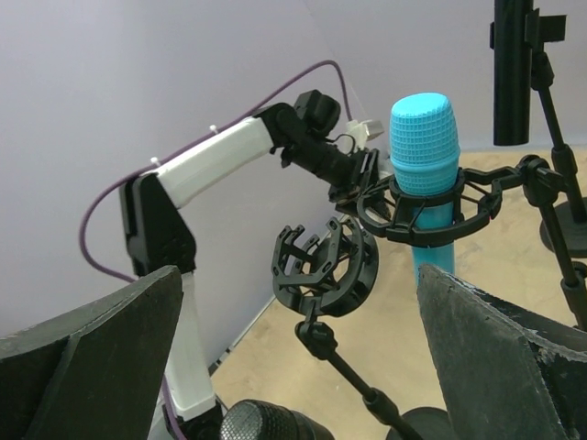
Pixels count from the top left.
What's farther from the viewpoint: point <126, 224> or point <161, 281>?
point <126, 224>

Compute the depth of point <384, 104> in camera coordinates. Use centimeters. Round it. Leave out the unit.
96

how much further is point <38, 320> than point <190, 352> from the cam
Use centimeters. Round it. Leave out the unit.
17

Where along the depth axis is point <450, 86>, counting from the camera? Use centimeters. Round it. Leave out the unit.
80

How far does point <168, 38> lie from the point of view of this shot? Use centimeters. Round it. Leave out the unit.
75

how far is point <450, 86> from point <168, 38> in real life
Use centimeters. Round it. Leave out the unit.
56

